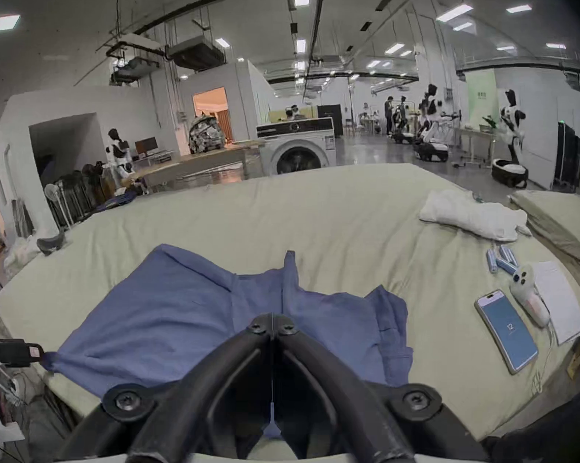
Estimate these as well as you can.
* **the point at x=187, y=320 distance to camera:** 0.303 meters
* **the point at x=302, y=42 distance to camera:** 4.557 meters
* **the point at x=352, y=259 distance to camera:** 0.405 meters
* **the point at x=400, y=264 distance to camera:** 0.369 meters
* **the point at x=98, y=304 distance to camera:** 0.316 meters
